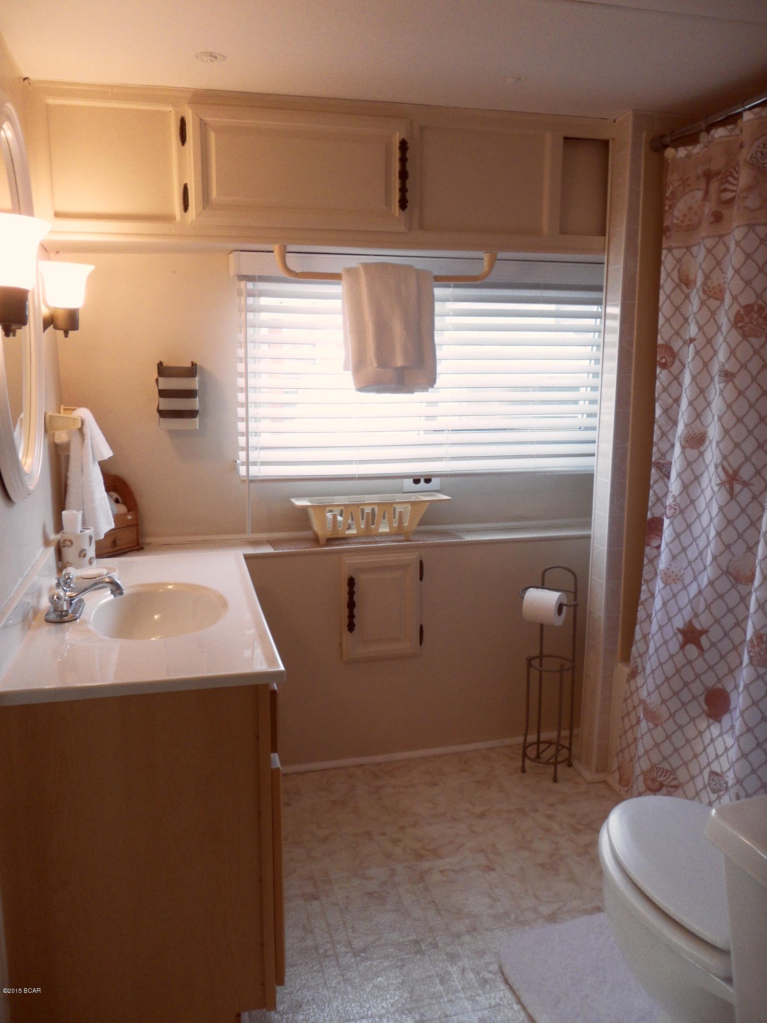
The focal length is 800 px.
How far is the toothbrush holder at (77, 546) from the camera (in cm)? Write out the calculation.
Edges: (82, 528), (82, 568)
Actual size ≈ 11.5 cm
Size in pixels = 568 - 528 = 40 px
Distance from the camera = focal length · actual size / size in pixels = 800 · 11.5 / 40 = 230.0 cm
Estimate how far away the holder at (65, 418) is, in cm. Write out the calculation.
Edges: (45, 418), (81, 418)
Actual size ≈ 10.7 cm
Size in pixels = 81 - 45 = 36 px
Distance from the camera = focal length · actual size / size in pixels = 800 · 10.7 / 36 = 237.8 cm
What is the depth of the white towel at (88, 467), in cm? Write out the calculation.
Edges: (87, 408), (88, 527)
Actual size ≈ 35.2 cm
Size in pixels = √((88 - 87)² + (527 - 408)²) = 119 px
Distance from the camera = focal length · actual size / size in pixels = 800 · 35.2 / 119 = 236.6 cm
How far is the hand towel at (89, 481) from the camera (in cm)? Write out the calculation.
Edges: (87, 408), (88, 527)
Actual size ≈ 35.2 cm
Size in pixels = √((88 - 87)² + (527 - 408)²) = 119 px
Distance from the camera = focal length · actual size / size in pixels = 800 · 35.2 / 119 = 236.6 cm
